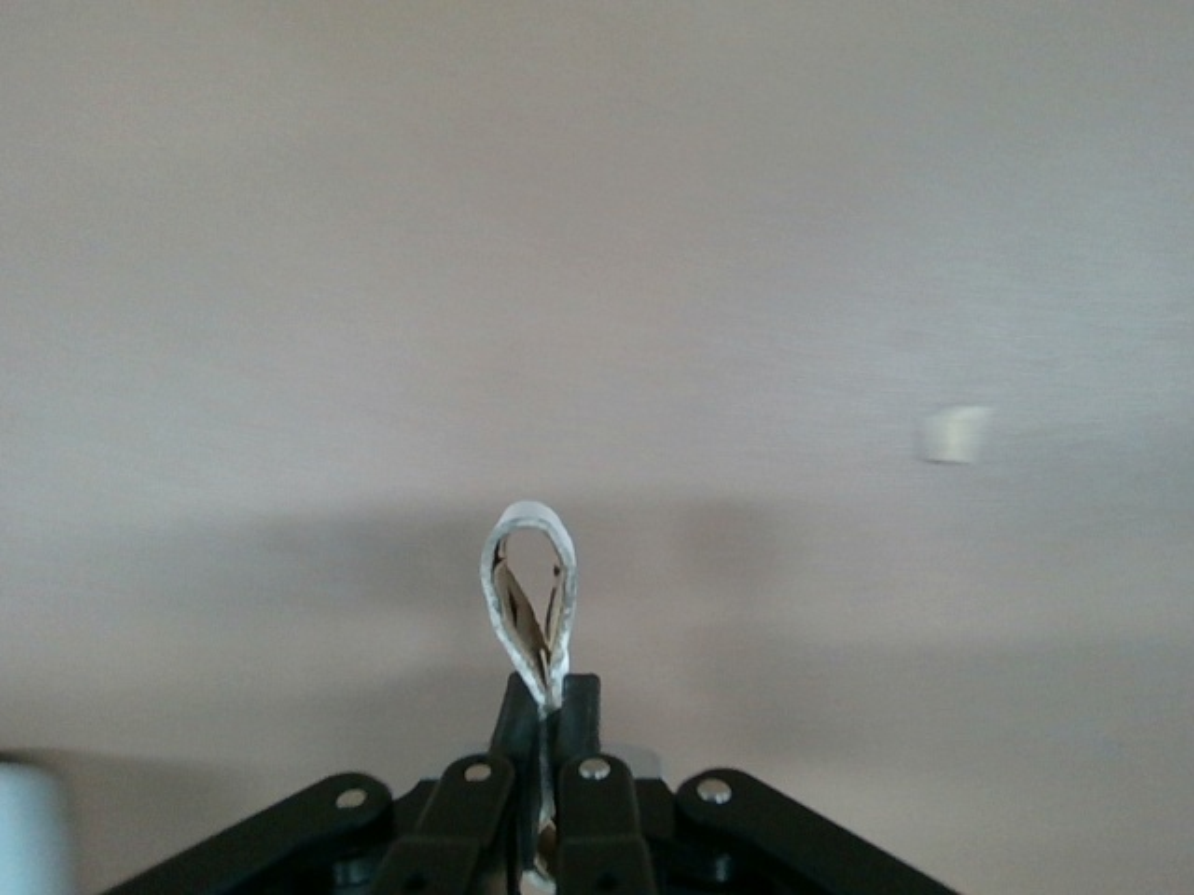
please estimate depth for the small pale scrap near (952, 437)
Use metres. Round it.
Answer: The z-distance from the camera to the small pale scrap near (952, 437) is 0.21 m.
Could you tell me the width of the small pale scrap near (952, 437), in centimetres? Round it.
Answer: Width-wise, the small pale scrap near (952, 437) comes in at 2 cm.
